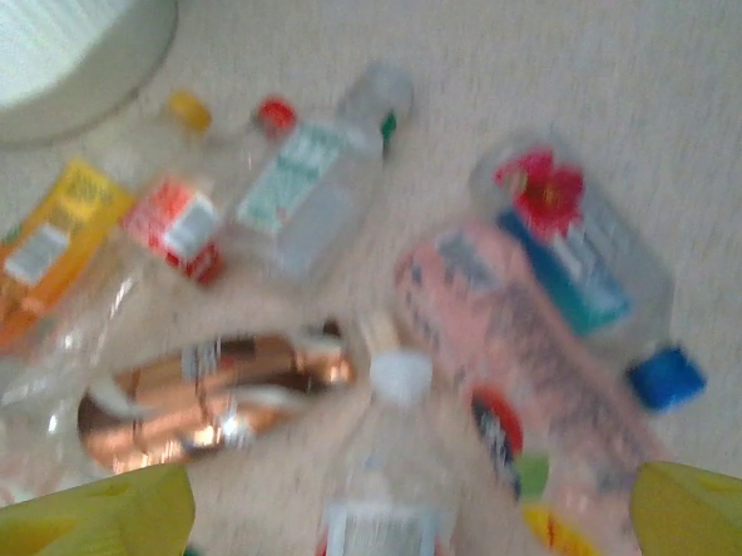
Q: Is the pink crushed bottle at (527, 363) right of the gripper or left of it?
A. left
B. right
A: B
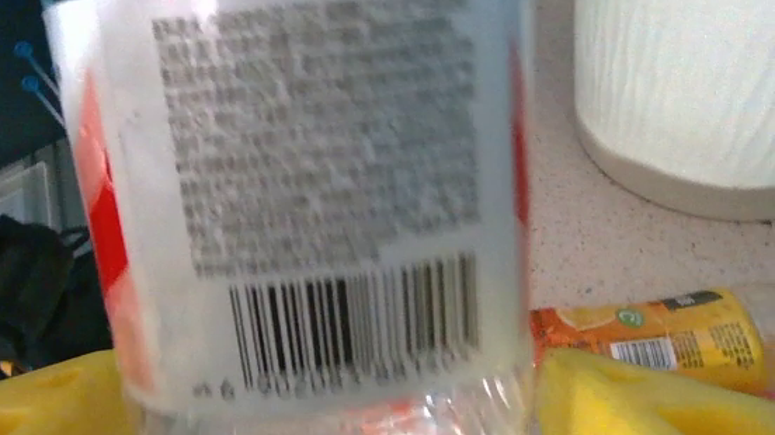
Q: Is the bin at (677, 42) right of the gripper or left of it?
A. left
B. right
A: B
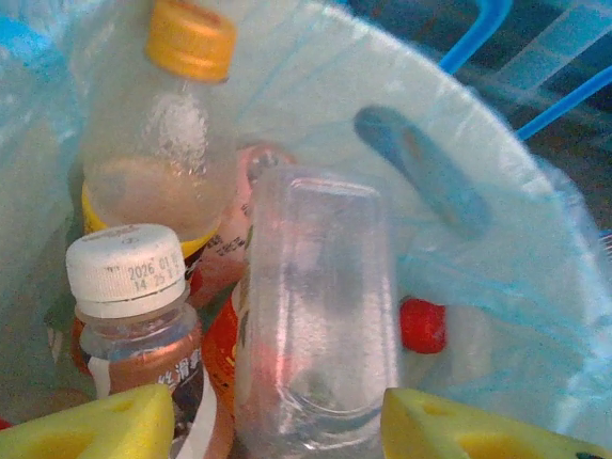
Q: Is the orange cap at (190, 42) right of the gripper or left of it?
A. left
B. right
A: A
